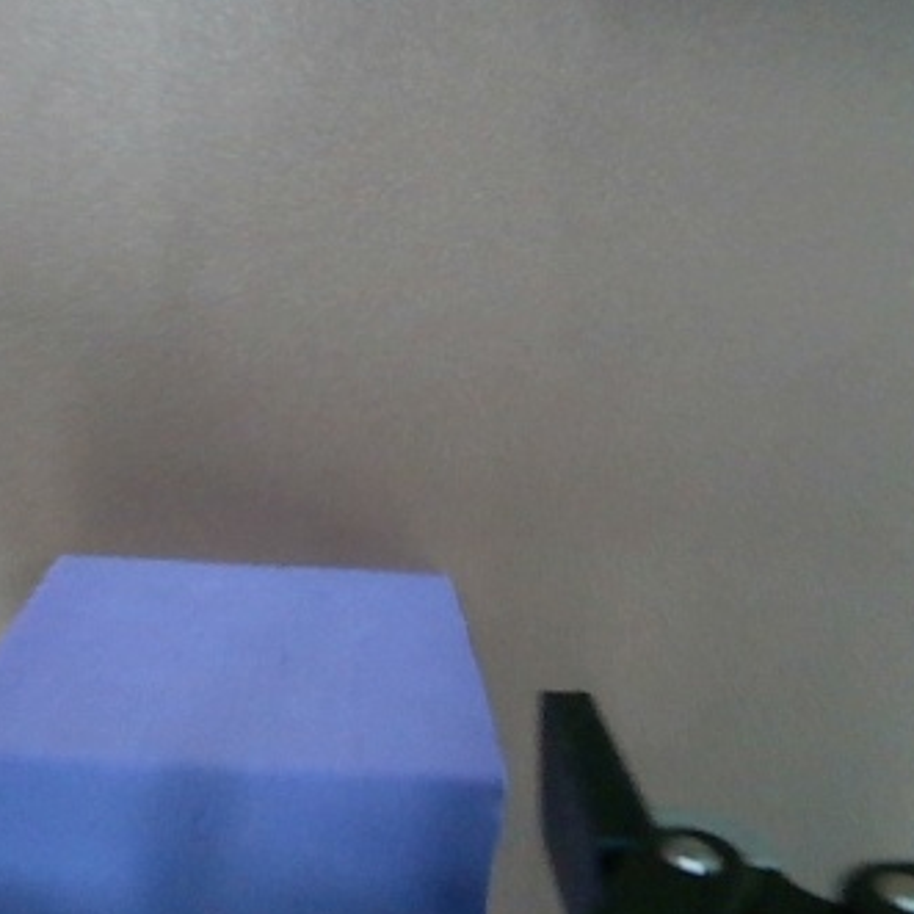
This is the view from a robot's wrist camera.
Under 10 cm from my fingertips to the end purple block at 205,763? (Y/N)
Y.
